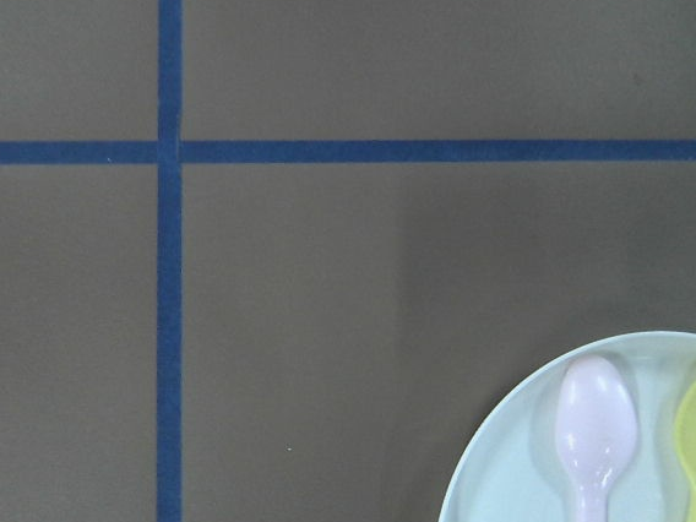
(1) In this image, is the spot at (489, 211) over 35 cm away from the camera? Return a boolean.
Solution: False
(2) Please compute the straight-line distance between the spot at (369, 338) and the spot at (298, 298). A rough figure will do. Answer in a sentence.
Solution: In the real scene, the spot at (369, 338) and the spot at (298, 298) are separated by 4 cm, point to point.
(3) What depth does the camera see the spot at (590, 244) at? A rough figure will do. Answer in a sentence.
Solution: The camera sees the spot at (590, 244) at a depth of 25 cm.
